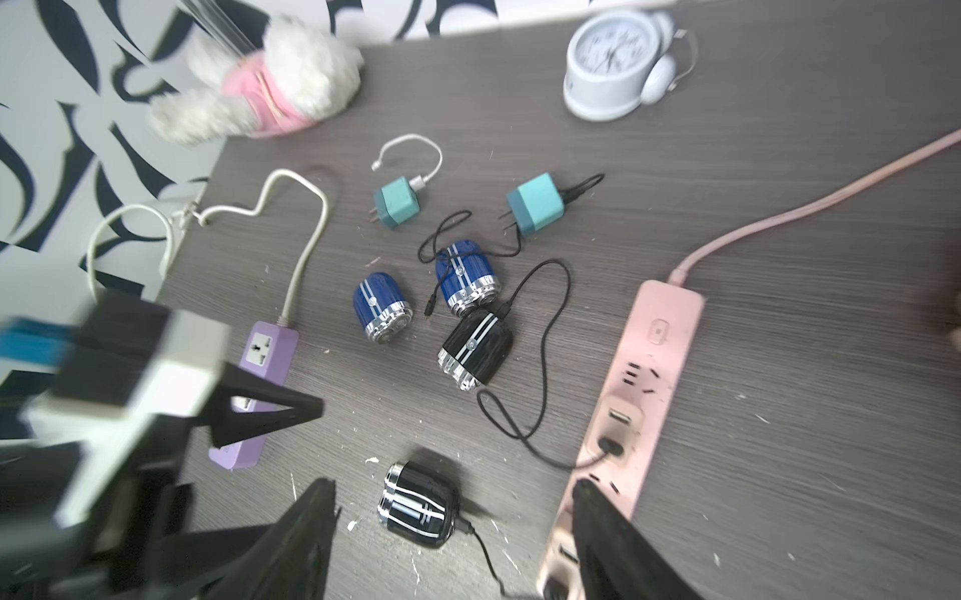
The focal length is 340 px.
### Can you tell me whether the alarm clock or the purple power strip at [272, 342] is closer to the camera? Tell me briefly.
Should be the alarm clock.

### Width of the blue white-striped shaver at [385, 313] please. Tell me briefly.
Somewhere near 53 mm.

